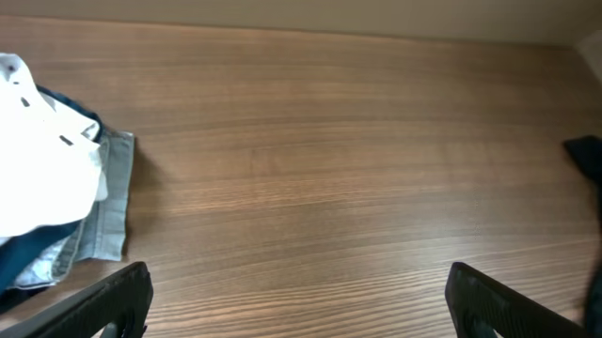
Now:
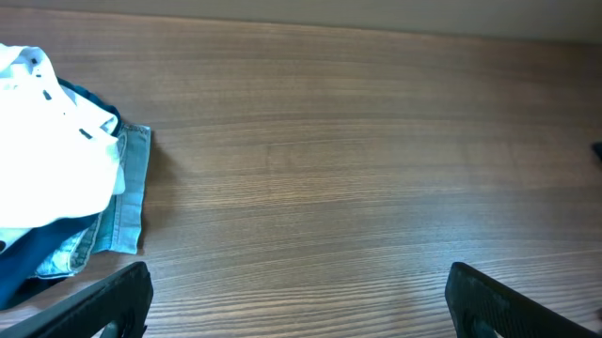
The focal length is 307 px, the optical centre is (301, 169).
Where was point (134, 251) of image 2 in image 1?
[118, 258]
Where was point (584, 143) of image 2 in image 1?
[555, 140]
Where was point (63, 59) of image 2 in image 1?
[43, 67]
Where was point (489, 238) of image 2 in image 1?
[470, 235]
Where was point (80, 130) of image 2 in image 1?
[60, 136]
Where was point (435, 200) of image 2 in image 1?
[417, 199]
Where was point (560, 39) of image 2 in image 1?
[530, 44]
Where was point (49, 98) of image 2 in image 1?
[27, 105]
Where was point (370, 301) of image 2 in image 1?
[356, 300]
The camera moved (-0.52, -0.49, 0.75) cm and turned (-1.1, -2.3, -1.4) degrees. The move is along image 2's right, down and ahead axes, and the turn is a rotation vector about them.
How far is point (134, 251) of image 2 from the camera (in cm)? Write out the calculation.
Same point in image 1: (118, 258)
Lens distortion: small
With the camera's turn undone = (118, 258) rotated by (1.1, 2.3, 1.4) degrees = (133, 245)
Parallax in y = 245 - 251 = -6 px, too small to triangulate
Estimated depth: about 38.5 cm
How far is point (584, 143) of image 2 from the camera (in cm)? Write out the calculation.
Same point in image 1: (555, 140)
Lens distortion: small
With the camera's turn undone = (555, 140) rotated by (1.1, 2.3, 1.4) degrees = (578, 140)
Parallax in x = 578 - 584 = -6 px, too small to triangulate
Estimated depth: about 64.1 cm
